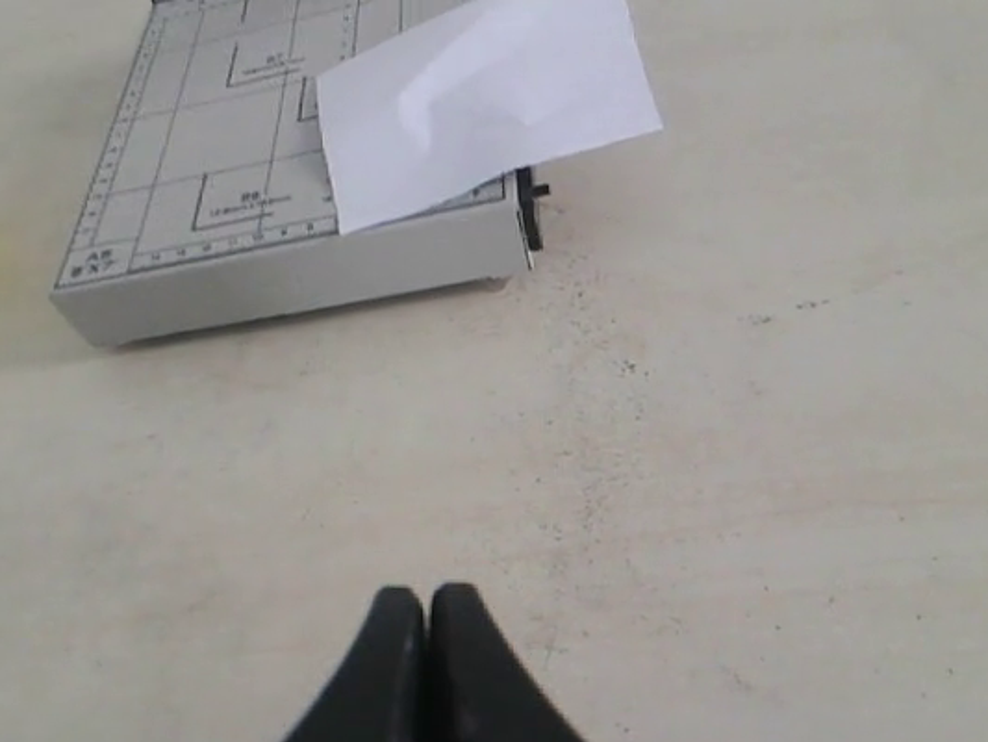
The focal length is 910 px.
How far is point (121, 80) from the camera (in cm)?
50.8
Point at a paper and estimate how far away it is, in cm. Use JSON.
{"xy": [494, 88], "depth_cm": 33.8}
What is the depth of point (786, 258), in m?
0.311
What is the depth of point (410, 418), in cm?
31.2
